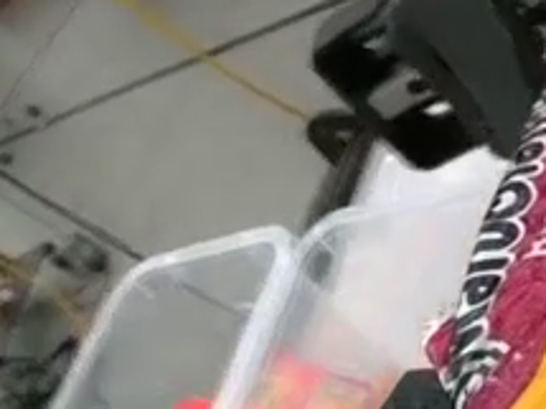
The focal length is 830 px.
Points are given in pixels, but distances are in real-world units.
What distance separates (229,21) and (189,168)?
953 millimetres

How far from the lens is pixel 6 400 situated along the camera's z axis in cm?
278.9

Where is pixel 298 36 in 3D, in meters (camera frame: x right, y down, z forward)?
(0.108, -0.626, 3.174)

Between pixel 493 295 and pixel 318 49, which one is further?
pixel 318 49

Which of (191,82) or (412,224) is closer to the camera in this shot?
(412,224)

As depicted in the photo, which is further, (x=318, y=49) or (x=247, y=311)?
(x=247, y=311)

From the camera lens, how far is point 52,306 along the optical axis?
119.35 inches

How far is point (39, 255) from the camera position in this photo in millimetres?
3231

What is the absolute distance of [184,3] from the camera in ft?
14.288

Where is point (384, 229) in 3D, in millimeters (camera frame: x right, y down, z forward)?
(60, 14, 435)

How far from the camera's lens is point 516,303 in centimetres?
8.9

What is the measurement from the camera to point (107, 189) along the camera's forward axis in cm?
347.1

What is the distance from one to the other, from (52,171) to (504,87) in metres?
4.014

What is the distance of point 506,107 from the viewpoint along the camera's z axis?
0.627 feet

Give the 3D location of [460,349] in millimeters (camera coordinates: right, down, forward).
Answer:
(22, 17, 92)

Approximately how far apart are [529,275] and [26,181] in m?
4.269

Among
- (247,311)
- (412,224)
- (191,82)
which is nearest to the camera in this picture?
(412,224)

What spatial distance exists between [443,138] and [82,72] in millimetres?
4617

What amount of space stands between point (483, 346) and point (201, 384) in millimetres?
523

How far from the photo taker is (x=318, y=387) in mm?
464

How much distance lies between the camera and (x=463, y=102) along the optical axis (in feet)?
0.683

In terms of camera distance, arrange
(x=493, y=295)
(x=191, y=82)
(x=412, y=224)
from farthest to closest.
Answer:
(x=191, y=82) > (x=412, y=224) > (x=493, y=295)

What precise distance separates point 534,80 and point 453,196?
8.33 inches
